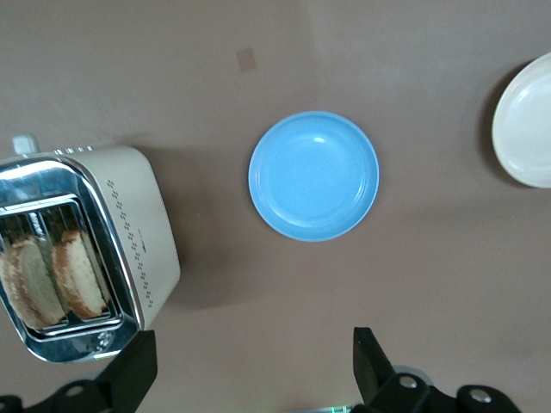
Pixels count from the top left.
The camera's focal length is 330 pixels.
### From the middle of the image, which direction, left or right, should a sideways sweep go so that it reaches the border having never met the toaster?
right

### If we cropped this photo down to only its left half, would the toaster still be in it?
yes

